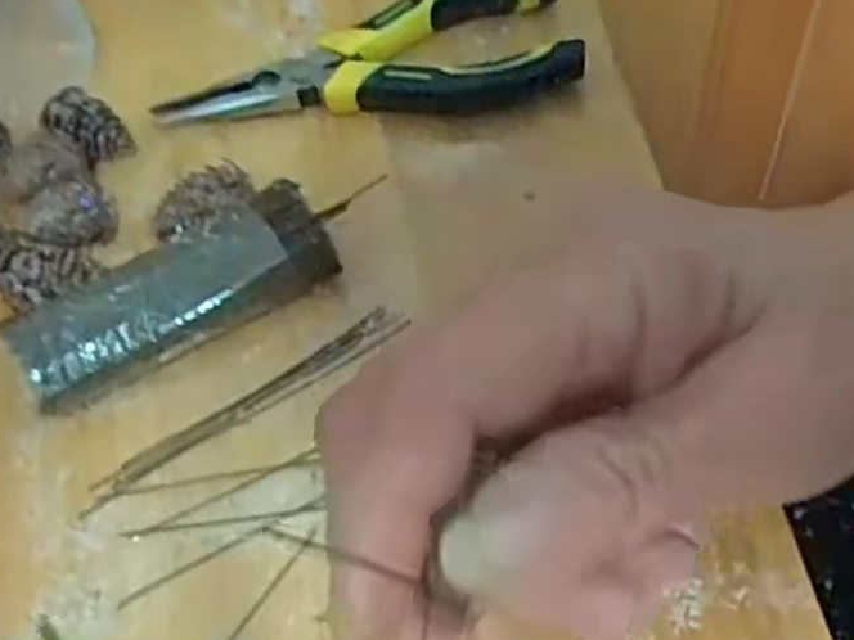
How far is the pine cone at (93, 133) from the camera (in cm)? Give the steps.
Edges: (56, 92), (127, 155)
Real size ≈ 3.5 cm
Size in pixels = √((127 - 56)² + (155 - 92)²) = 95 px
Focal length ≈ 990 px
Distance = focal length × real size / size in pixels = 990 × 3.5 / 95 = 36.5 cm
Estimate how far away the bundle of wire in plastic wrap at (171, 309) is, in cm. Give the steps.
Edges: (24, 376), (322, 221)
Real size ≈ 11.1 cm
Size in pixels = √((322 - 24)² + (376 - 221)²) = 336 px
Distance = focal length × real size / size in pixels = 990 × 11.1 / 336 = 32.7 cm
